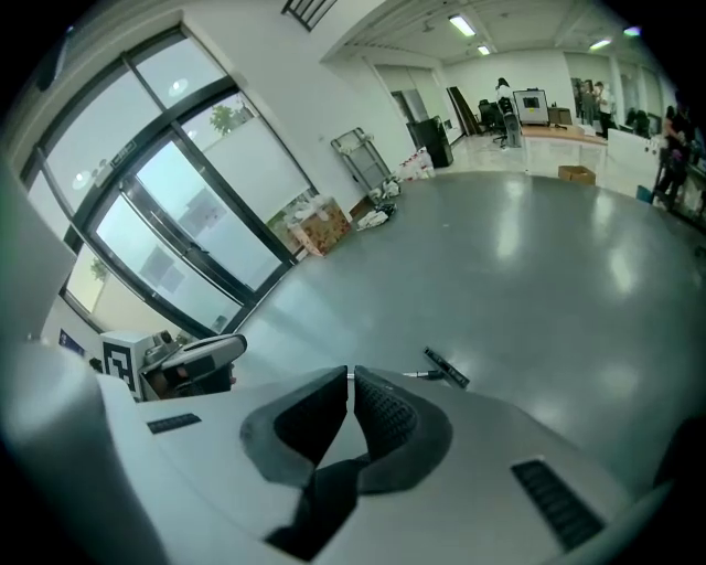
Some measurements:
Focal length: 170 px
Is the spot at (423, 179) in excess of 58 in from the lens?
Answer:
yes
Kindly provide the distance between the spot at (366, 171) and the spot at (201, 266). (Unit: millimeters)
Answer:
2480
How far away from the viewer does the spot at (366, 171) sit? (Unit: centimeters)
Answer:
211.5
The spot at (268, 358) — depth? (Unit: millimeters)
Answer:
1312
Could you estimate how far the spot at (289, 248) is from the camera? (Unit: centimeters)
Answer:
220.3
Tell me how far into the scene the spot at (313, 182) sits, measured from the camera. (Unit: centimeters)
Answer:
204.0
